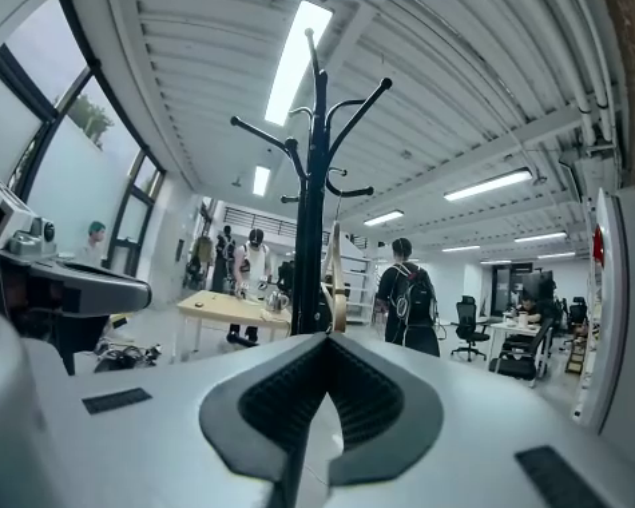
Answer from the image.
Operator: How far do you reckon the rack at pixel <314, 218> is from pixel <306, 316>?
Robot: about 17.8 cm
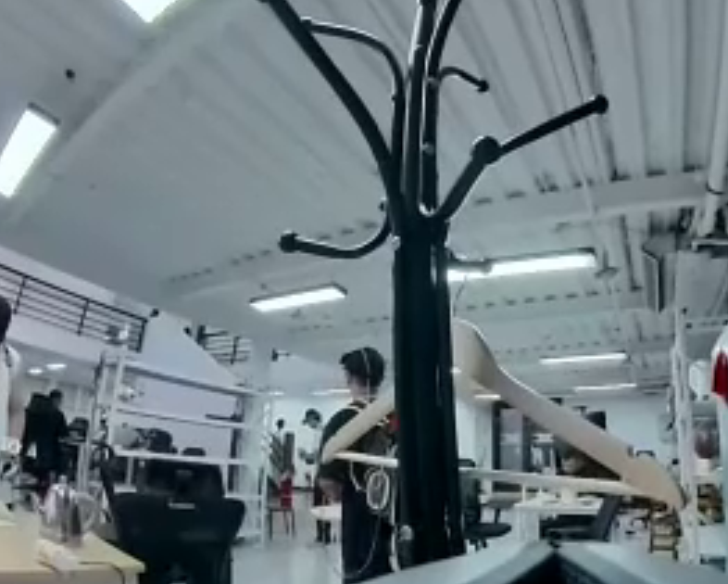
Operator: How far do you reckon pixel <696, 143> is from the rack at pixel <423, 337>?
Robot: about 255.6 cm
